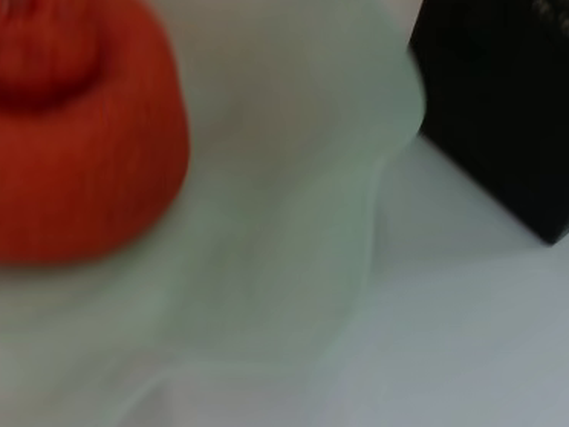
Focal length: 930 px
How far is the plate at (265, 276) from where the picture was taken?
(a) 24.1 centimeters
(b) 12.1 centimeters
(a) 24.1 centimeters
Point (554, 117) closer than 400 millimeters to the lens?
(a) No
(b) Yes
(b) Yes
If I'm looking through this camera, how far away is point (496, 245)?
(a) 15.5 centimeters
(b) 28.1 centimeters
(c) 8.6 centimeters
(b) 28.1 centimeters
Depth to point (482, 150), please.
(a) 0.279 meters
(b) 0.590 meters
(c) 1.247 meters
(a) 0.279 meters
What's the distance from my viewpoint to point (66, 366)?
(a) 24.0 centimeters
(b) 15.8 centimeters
(a) 24.0 centimeters
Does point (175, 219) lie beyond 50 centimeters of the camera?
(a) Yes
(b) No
(b) No
